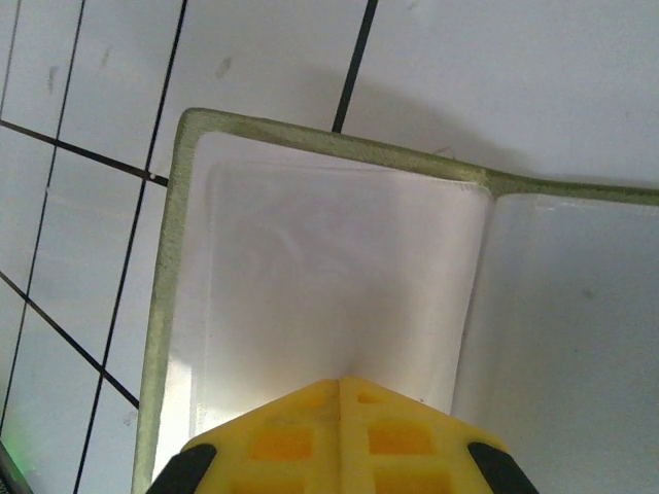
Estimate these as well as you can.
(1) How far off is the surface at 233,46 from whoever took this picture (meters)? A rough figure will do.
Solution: 0.16 meters
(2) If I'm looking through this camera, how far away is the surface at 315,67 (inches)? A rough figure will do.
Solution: 5 inches
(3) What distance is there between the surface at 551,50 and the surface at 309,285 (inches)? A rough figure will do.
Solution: 3 inches
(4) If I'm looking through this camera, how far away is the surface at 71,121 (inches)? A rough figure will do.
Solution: 9 inches
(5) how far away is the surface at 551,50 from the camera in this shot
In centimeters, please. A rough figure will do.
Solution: 10 centimeters
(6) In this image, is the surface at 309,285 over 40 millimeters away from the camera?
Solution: yep
